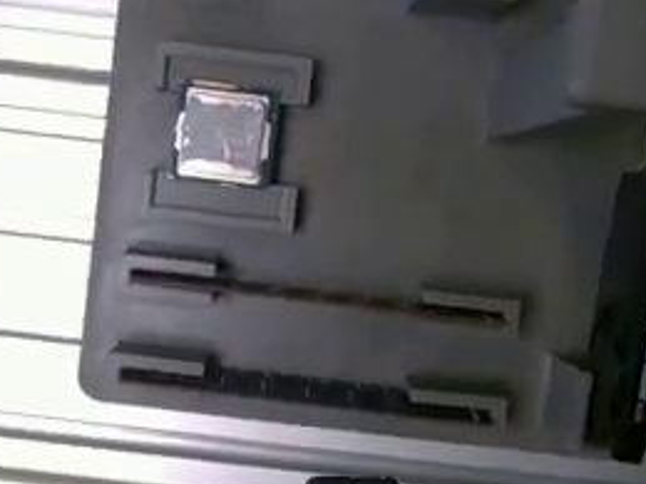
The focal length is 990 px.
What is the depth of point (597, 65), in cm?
23.1
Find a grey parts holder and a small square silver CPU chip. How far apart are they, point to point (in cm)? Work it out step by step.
Grey parts holder: pixel (398, 289), depth ≈ 36.8 cm
Small square silver CPU chip: pixel (222, 125), depth ≈ 35.3 cm
Offset across the image ≈ 8.8 cm
Depth offset = 36.8 - 35.3 = 1.5 cm
Distance = sqrt(offset across the image^2 + depth offset^2) = sqrt(8.8^2 + 1.5^2) = 8.9 cm
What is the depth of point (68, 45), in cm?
37.1
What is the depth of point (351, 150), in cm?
36.5
